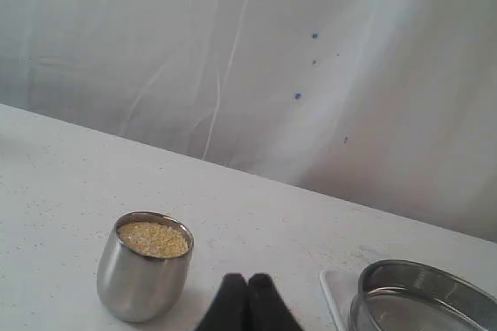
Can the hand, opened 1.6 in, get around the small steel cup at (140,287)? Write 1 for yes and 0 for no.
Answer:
0
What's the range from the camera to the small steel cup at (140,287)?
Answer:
32.9 cm
